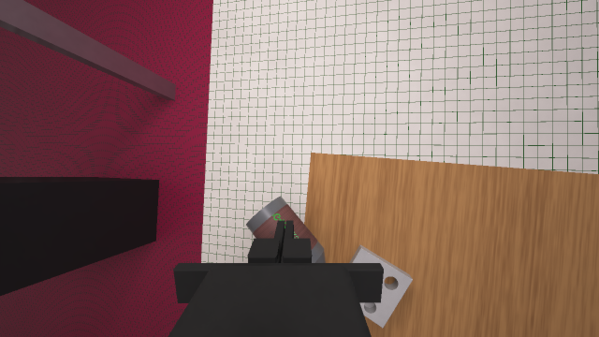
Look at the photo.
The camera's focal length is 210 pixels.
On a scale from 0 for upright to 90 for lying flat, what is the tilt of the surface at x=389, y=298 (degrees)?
around 90 deg
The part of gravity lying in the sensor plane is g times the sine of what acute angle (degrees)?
around 11 deg
